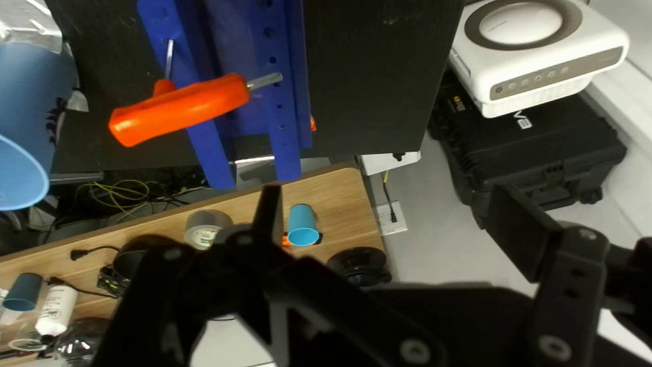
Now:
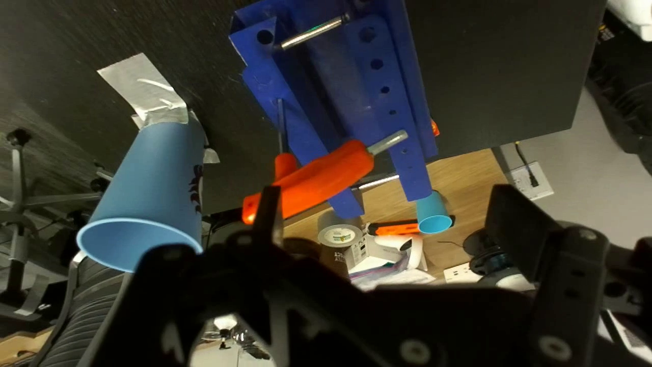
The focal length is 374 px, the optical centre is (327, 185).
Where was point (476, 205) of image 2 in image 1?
[342, 226]
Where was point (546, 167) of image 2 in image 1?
[404, 208]
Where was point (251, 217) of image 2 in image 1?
[119, 122]
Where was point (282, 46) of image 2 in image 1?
out of view
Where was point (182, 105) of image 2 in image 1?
[57, 33]
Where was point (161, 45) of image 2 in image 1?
out of view
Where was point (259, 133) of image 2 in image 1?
[141, 88]
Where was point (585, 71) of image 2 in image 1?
[433, 102]
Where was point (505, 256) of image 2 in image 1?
[362, 277]
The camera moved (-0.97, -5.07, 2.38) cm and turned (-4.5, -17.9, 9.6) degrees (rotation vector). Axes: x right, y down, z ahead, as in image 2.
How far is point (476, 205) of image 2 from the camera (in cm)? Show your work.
Same point in image 1: (342, 226)
Lens distortion: small
With the camera's turn undone = (342, 226) rotated by (4.5, 17.9, -9.6) degrees = (468, 185)
Parallax in y = 185 - 205 = -20 px
Pixels from centre = 185 - 185 = 0 px
Depth = (focal length · move down - pixels from centre · move ahead) / parallax = (374 · (-5.07) - 0 · 2.38) / (-20) = (-1896.18 - 0) / (-20) = -1896.18 / (-20) = 94.8 cm
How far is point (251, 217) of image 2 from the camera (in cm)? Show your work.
Same point in image 1: (119, 122)
Lens distortion: small
With the camera's turn undone = (119, 122) rotated by (4.5, 17.9, -9.6) degrees = (242, 123)
Parallax in y = 123 - 217 = -94 px
Pixels from centre = 123 - 185 = -62 px
Depth = (focal length · move down - pixels from centre · move ahead) / parallax = (374 · (-5.07) - (-62) · 2.38) / (-94) = (-1896.18 - (-147.56)) / (-94) = -1748.62 / (-94) = 18.6 cm
